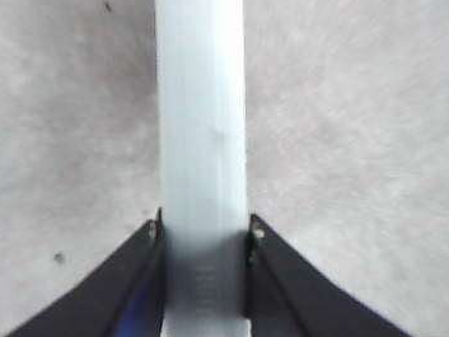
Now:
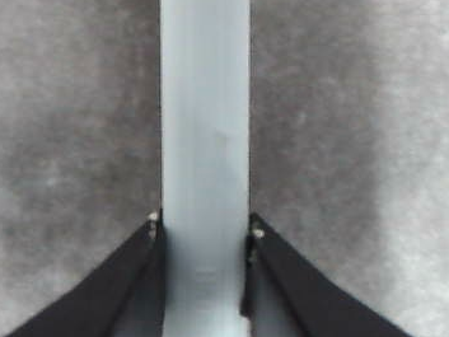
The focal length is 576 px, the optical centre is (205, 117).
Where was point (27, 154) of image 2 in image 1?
[127, 124]
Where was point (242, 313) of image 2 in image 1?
moved
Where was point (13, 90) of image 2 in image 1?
[110, 96]
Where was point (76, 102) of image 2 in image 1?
[142, 92]
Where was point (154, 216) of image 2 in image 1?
on the gripper
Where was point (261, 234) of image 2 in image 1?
on the gripper
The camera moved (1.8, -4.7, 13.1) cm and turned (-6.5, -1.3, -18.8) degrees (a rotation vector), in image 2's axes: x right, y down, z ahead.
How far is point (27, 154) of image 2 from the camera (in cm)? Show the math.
Match in image 1: (127, 124)
Lens distortion: small
With the camera's turn undone = (127, 124) rotated by (6.5, 1.3, 18.8) degrees = (152, 36)
Disparity in x = 152 - 27 = 125 px
Pixels from centre = 152 - 205 = -53 px
Depth = (focal length · move right - pixels from centre · move ahead) / disparity = (576 · 1.8 - (-53) · 13.1) / 125 = (1036.8 - (-694.3)) / 125 = 1731.1 / 125 = 13.8 cm
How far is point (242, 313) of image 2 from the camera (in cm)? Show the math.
Match in image 1: it moved, so can't triangulate
Estimated depth ≈ 12.0 cm
